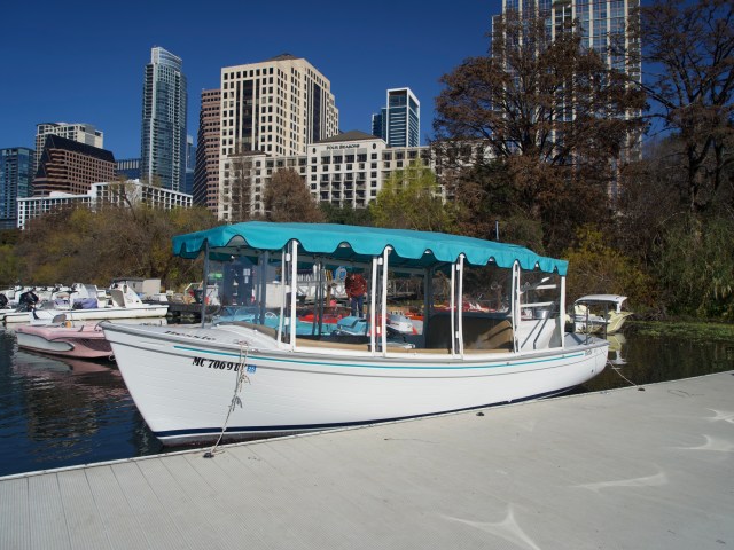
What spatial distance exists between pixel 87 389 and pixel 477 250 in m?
10.3

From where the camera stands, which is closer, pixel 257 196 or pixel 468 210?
pixel 468 210

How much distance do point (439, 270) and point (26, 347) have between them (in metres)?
16.6

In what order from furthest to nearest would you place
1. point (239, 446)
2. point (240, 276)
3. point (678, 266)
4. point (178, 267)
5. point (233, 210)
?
point (233, 210) → point (178, 267) → point (678, 266) → point (240, 276) → point (239, 446)

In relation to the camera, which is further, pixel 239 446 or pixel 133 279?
pixel 133 279

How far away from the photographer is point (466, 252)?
28.1ft

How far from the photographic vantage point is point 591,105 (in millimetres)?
31435

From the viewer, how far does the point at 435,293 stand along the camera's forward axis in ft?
35.4

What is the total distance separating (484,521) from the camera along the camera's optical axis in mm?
4621

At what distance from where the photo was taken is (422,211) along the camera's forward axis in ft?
149

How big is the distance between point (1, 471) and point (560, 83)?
3147 centimetres

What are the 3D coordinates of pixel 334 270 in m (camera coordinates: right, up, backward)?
(-0.58, 0.07, -9.98)

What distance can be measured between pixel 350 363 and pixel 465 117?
90.7 ft

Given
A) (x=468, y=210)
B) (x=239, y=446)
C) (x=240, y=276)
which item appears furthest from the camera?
(x=468, y=210)

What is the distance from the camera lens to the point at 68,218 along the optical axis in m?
69.3

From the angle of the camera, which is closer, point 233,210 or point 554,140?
point 554,140

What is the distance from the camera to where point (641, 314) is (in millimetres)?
29790

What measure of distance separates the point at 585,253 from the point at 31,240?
6914 centimetres

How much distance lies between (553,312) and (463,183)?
22.7 metres

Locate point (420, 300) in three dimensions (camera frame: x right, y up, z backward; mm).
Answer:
(1053, -509, -11015)

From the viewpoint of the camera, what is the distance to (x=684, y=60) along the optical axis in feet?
105

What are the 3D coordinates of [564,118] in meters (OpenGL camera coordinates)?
(12.22, 9.66, -34.40)

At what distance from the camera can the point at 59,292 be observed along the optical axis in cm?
3520
